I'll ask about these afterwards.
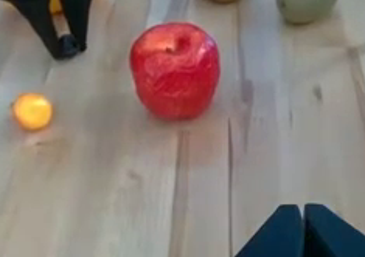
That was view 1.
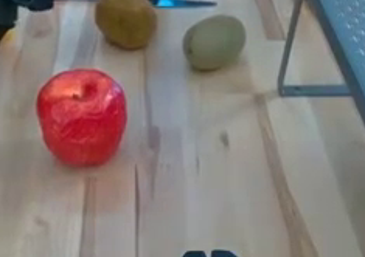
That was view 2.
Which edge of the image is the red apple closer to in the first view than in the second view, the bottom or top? top
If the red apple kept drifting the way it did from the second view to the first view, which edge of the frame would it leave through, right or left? right
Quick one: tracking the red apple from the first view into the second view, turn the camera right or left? left
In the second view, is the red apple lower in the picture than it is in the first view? yes
